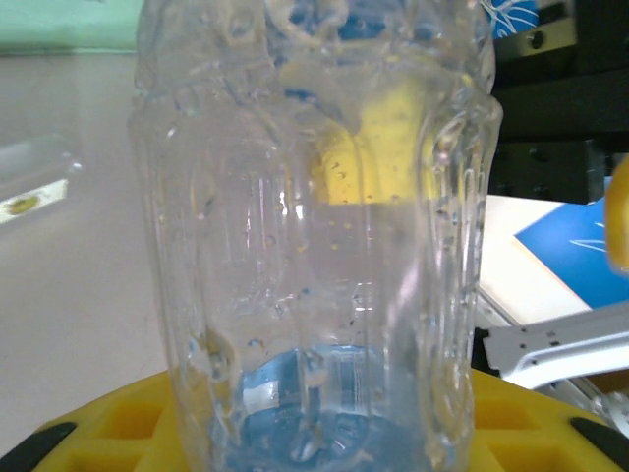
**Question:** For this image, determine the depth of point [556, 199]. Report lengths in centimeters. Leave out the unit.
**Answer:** 14.1

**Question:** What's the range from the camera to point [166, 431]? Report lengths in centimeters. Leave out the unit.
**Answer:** 6.2

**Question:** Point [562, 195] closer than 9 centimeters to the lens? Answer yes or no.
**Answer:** No

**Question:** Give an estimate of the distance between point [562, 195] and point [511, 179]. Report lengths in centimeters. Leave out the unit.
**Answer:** 2.0

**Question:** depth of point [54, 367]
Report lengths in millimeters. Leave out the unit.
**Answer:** 344

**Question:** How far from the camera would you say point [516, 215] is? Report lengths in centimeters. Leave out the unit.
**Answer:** 65.3

